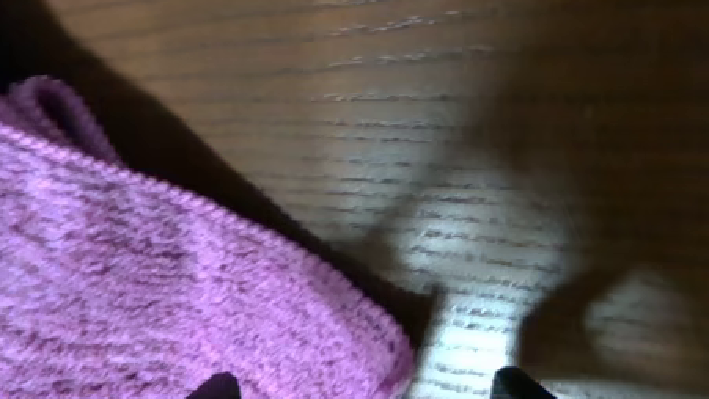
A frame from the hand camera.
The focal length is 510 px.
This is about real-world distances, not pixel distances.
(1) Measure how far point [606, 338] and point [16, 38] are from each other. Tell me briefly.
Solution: ~15.7 centimetres
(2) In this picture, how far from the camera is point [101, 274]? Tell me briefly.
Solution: About 11.5 centimetres.
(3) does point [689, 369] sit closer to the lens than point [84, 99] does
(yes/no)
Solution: yes
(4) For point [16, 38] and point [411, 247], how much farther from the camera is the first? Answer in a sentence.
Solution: The gap is 3.5 centimetres.
